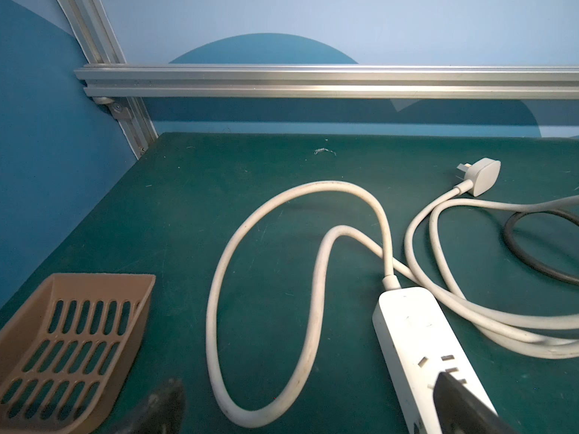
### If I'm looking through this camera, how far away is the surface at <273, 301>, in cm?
19.2 cm

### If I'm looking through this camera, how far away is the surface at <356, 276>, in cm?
20.3 cm

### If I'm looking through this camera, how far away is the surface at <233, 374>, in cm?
15.8 cm

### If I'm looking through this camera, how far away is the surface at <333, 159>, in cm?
32.7 cm

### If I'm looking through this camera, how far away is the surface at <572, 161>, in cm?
30.6 cm

